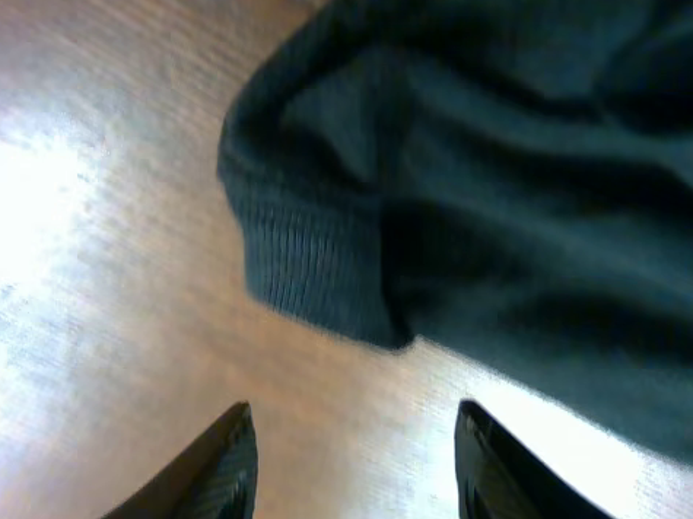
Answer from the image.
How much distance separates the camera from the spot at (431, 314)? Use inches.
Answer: 5.1
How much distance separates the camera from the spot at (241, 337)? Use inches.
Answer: 5.7
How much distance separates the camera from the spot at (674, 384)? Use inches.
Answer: 4.9
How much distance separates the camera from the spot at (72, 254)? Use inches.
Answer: 5.5
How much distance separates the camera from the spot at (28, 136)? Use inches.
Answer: 4.9
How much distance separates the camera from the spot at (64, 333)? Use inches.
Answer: 6.1
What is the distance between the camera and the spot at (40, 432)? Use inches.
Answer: 7.1
